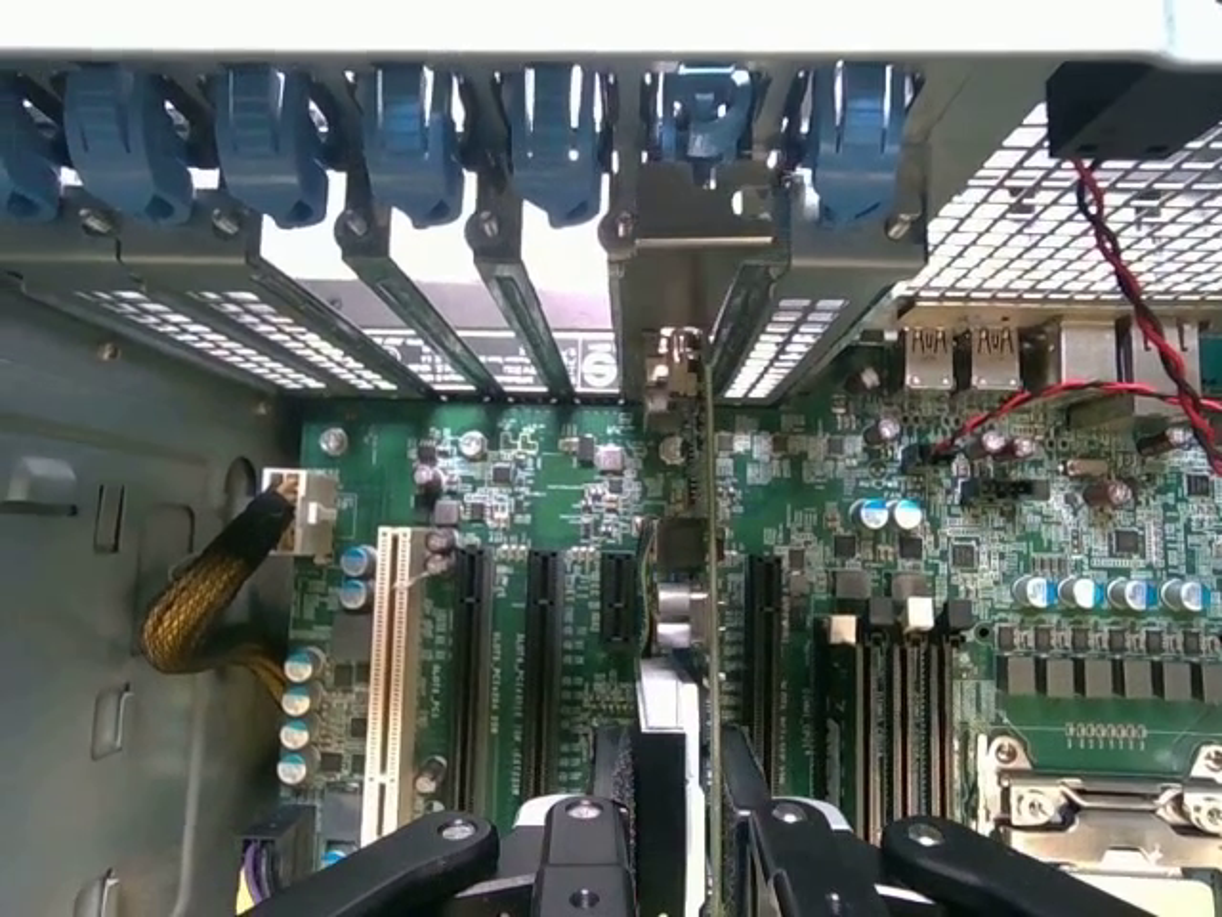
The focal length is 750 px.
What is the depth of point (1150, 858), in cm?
19.6
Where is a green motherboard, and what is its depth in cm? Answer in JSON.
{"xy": [575, 480], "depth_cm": 21.9}
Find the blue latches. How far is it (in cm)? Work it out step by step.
Pixel: (556, 134)
Edge pixels: (513, 150), (598, 139)
Span in pixels = √((598 - 513)² + (150 - 139)²) = 86 px
Physical span ≈ 1.2 cm
Depth = focal length · physical span / span in pixels = 750 · 1.2 / 86 = 10.5 cm
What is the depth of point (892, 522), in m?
0.212
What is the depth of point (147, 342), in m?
0.158
